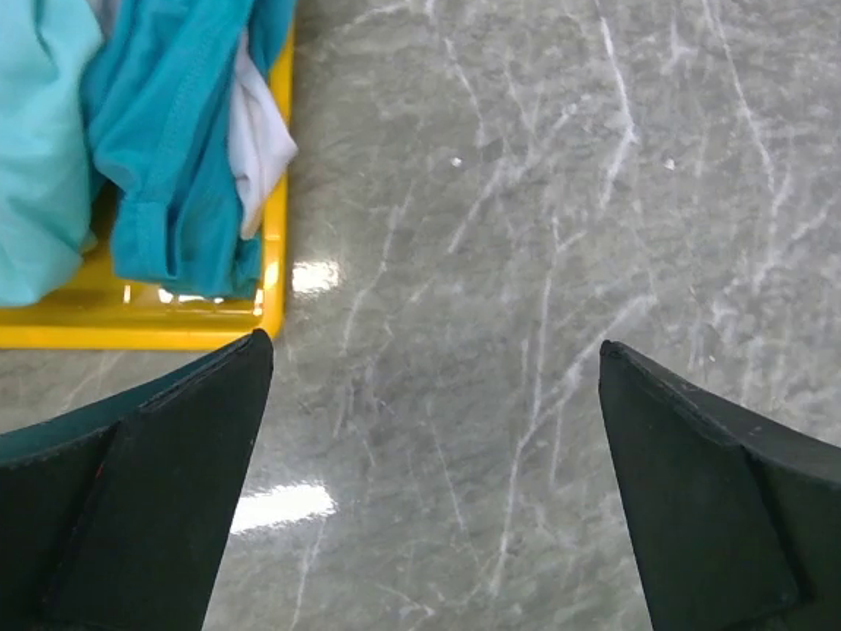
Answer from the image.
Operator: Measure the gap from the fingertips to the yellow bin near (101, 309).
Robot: 29.5 centimetres
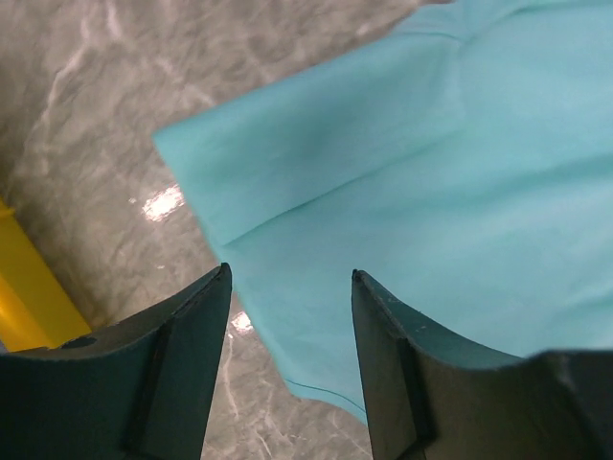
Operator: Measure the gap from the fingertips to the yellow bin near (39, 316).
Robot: 14.1 centimetres
